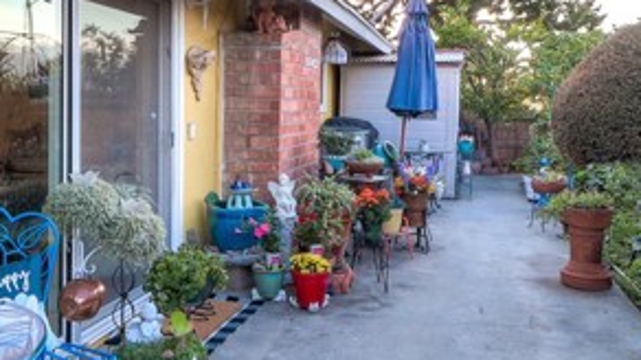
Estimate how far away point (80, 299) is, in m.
2.88
